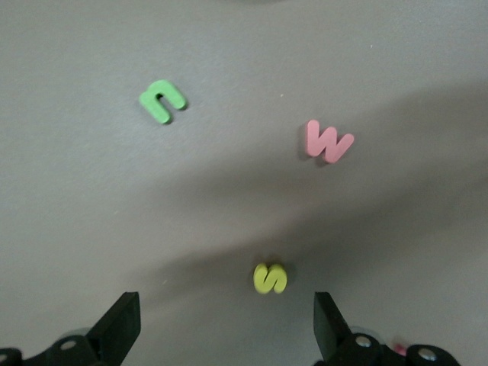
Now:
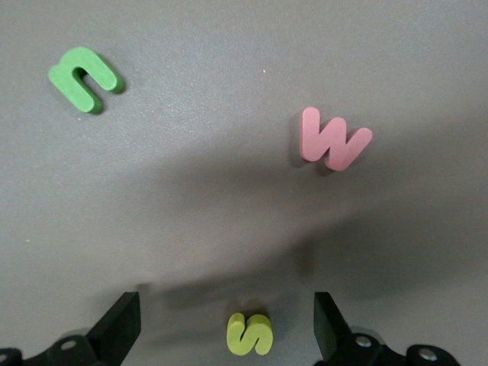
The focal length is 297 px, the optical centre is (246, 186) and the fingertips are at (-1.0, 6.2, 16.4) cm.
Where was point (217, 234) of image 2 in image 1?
[245, 209]
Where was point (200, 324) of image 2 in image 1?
[235, 272]
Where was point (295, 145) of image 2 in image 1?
[302, 145]
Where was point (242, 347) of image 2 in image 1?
[265, 287]
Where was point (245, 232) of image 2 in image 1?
[266, 208]
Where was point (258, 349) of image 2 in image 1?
[276, 288]
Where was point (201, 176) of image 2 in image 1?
[236, 169]
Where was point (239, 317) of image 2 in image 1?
[263, 266]
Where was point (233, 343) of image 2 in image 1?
[258, 285]
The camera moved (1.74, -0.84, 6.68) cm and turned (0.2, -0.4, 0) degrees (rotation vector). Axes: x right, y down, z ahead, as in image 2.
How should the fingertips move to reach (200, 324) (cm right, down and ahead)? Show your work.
Match in image 1: (235, 272)
Lens distortion: small
With the camera's turn undone = (235, 272) rotated by (-0.2, 0.4, 0) degrees = (237, 273)
Disparity in y = 273 - 324 = -51 px
Pixels from centre = 273 - 186 = 87 px
Depth = (focal length * move down - pixels from centre * move ahead) / disparity = (297 * (-0.84) - 87 * 6.68) / (-51) = (-249.48 - 581.16) / (-51) = -830.64 / (-51) = 16.3 cm
Right of the camera = (x - centre x) * depth / focal length = (200 - 246) * 16.3 / 297 = -2.5 cm
Down from the camera = (y - centre y) * depth / focal length = (324 - 186) * 16.3 / 297 = 7.6 cm
From the fingertips = (right, down, depth) - fingertips = (-2.5, 7.6, 16.3) - (-1.0, 6.2, 16.4) = (-1.5, 1.4, -0.1) cm
Would the fingertips close on that exact spot? maybe
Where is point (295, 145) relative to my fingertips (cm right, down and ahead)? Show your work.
Match in image 1: (302, 145)
Lens distortion: small
With the camera's turn undone = (302, 145) rotated by (-0.2, 0.4, 0) degrees = (304, 146)
Disparity in x = 304 - 295 = 9 px, too small to triangulate
Depth: about 14.6 cm
Right of the camera = (x - centre x) * depth / focal length = (295 - 246) * 14.6 / 297 = 2.4 cm
Down from the camera = (y - centre y) * depth / focal length = (145 - 186) * 14.6 / 297 = -2.0 cm
From the fingertips = (right, down, depth) - fingertips = (2.4, -2.0, 14.6) - (-1.0, 6.2, 16.4) = (3.4, -8.2, -1.8) cm
Would the fingertips close on that exact spot? no
